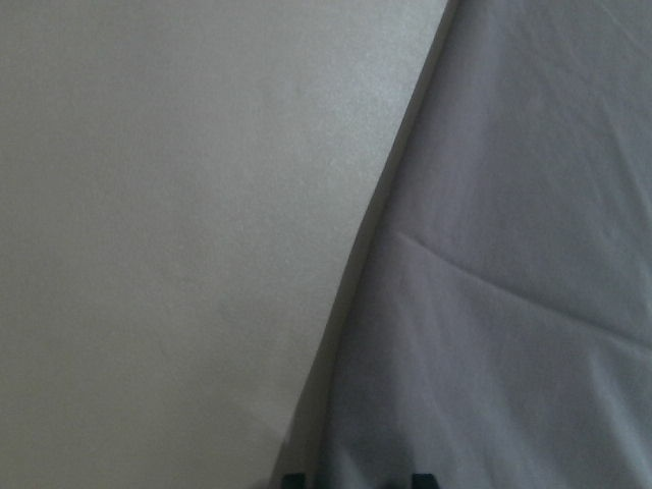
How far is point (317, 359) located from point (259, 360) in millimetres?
21

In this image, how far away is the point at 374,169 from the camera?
7.21 inches

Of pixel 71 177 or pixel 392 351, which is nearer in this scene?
pixel 71 177

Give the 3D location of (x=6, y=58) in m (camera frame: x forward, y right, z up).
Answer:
(0.131, -0.089, 0.052)

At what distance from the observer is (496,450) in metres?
0.20

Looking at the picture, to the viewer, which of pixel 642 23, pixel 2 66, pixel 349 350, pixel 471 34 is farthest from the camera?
pixel 642 23

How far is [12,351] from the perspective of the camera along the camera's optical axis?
12.7 cm

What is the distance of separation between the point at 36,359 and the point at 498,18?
0.752ft

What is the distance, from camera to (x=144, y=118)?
0.15 meters

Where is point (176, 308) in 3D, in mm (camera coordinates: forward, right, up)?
(147, -46, -19)

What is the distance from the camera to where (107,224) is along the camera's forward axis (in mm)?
140

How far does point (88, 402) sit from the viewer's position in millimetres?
134

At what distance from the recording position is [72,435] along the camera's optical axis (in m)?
0.13

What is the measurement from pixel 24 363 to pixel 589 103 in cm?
27.0

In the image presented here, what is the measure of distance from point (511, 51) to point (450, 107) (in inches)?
2.00

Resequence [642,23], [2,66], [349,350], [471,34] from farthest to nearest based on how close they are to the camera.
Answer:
[642,23] > [471,34] > [349,350] > [2,66]

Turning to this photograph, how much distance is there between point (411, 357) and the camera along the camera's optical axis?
0.590 feet

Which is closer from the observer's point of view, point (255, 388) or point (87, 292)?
point (87, 292)

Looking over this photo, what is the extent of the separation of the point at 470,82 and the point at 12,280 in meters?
0.19

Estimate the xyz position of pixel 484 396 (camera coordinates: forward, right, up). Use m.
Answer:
(0.198, 0.066, -0.062)

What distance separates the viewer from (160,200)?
14.7 cm

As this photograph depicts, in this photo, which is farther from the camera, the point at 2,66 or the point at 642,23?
the point at 642,23

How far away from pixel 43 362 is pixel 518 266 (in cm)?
18.6
